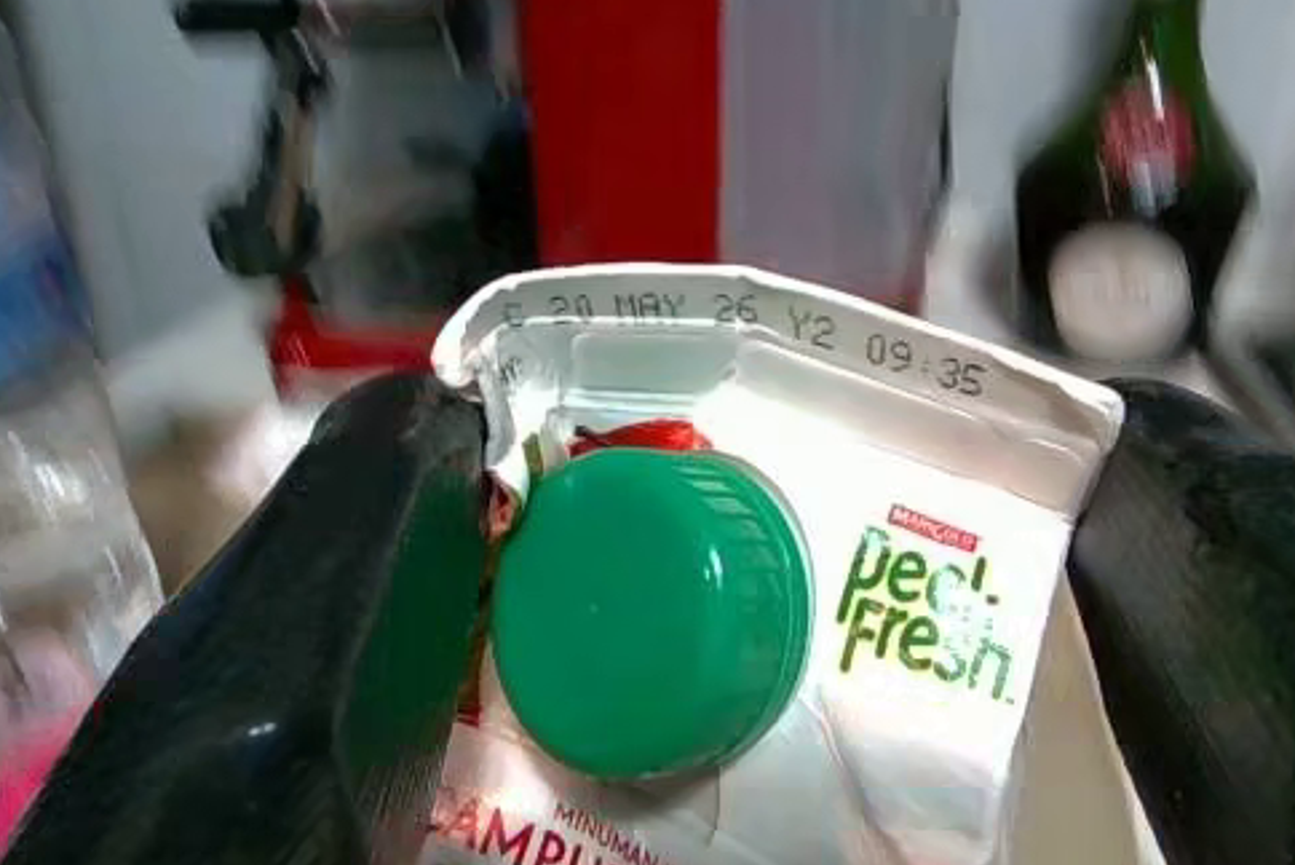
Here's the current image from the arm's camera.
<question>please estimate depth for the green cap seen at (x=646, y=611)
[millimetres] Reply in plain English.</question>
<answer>The z-distance from the camera to the green cap seen at (x=646, y=611) is 82 millimetres.</answer>
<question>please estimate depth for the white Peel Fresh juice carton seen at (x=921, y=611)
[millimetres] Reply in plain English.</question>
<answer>The z-distance from the camera to the white Peel Fresh juice carton seen at (x=921, y=611) is 90 millimetres.</answer>
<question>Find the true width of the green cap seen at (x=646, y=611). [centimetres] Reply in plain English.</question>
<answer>The real width of the green cap seen at (x=646, y=611) is roughly 2.6 centimetres.</answer>
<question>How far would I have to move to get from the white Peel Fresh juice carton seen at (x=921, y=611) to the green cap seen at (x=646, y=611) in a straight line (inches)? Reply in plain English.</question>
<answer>The 3D distance between the white Peel Fresh juice carton seen at (x=921, y=611) and the green cap seen at (x=646, y=611) comes to 0.9 inches.</answer>
